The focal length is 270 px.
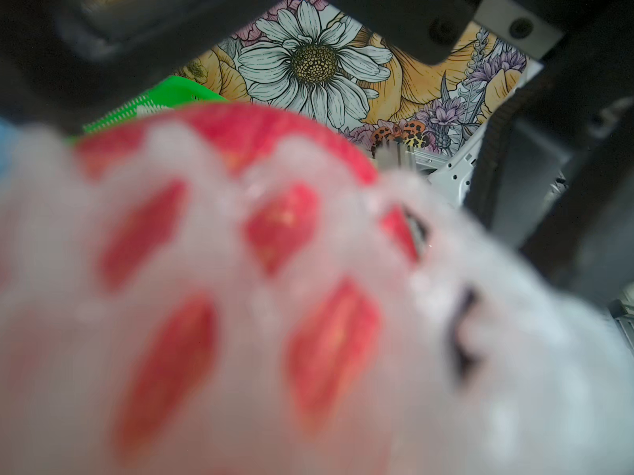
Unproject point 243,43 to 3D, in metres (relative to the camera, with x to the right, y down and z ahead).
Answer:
(-0.159, -0.399, 0.585)

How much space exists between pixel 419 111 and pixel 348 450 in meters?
0.71

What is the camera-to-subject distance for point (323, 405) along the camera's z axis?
0.05m

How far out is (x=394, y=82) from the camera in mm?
592

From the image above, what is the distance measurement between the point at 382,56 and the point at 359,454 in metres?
0.66

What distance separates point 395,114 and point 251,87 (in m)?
0.36

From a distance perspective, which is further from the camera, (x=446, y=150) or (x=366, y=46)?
(x=446, y=150)

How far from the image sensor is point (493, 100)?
0.58 metres

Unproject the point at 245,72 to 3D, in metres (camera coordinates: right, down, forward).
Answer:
(-0.167, -0.366, 0.633)

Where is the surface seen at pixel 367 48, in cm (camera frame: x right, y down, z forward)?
(10.8, -37.5, 55.0)

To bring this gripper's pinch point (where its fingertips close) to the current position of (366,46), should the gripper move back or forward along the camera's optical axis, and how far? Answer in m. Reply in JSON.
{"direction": "forward", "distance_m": 0.450}

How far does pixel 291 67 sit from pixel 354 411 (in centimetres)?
68.6

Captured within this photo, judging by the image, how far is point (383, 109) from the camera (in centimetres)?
64.4

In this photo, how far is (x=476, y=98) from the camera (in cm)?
58.6

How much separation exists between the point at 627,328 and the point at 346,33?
804 millimetres

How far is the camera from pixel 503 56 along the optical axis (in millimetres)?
514

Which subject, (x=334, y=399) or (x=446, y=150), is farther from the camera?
(x=446, y=150)

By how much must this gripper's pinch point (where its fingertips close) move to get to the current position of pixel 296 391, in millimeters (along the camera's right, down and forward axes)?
(-9, -23, -49)

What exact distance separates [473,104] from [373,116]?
235mm

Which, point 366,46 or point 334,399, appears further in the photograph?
point 366,46

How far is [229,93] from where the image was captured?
67.9 centimetres

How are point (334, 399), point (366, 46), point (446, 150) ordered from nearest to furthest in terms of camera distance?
point (334, 399) < point (366, 46) < point (446, 150)

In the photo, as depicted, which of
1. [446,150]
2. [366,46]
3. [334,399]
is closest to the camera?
[334,399]

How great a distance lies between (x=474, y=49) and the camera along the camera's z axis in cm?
51.6

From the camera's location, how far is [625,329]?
508 millimetres

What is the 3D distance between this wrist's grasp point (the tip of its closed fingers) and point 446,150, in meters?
0.75
